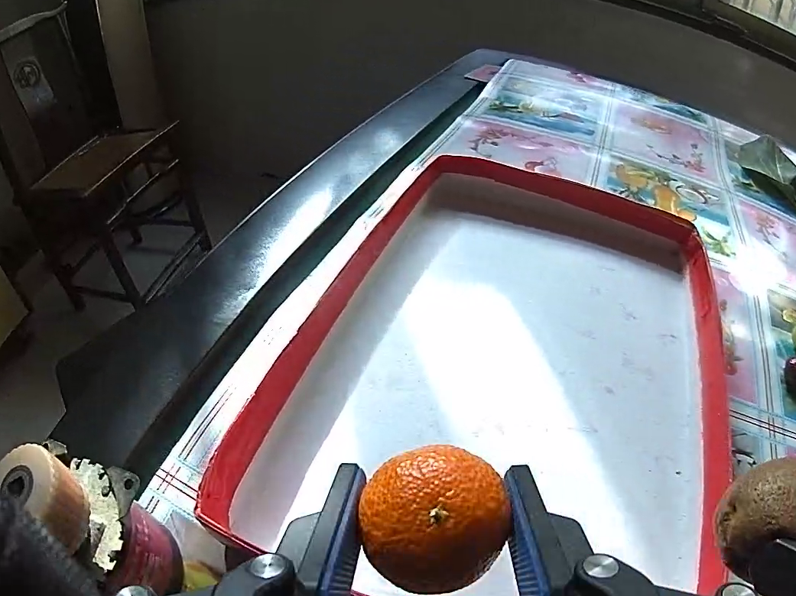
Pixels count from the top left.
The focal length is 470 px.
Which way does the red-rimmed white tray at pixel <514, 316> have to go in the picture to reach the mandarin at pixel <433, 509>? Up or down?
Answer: down
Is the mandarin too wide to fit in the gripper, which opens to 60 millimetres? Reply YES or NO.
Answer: NO
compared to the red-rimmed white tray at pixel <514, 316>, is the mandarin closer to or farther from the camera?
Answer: closer
